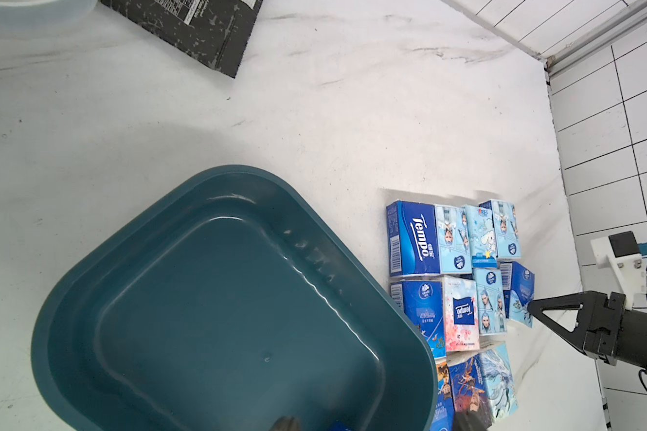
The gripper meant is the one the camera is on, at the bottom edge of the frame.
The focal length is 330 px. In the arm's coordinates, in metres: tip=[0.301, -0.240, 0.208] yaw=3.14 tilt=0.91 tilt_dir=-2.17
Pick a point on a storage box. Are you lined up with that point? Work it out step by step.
Storage box: pixel (208, 302)
Where the gripper would land if lowered straight down: (220, 367)
Gap right in the picture ≈ -0.013 m
Gap up in the picture ≈ 0.043 m
Picture right, in the arm's axes = (cos(yaw), sin(yaw)) = (cos(3.14), sin(3.14)) = (-1.000, 0.002)
Picture up, in the arm's axes = (-sin(yaw), cos(yaw)) = (-0.002, -1.000)
Move = gap right · picture right + gap up · picture up = -0.013 · (-1.000, 0.002) + 0.043 · (-0.002, -1.000) = (0.013, -0.043) m
Target = tip + move = (0.301, -0.240) + (0.013, -0.043) = (0.314, -0.283) m
Distance to move = √(0.013² + (-0.043)²) = 0.045 m
Lined up (within 0.02 m)? 0.045 ≥ 0.02, so no
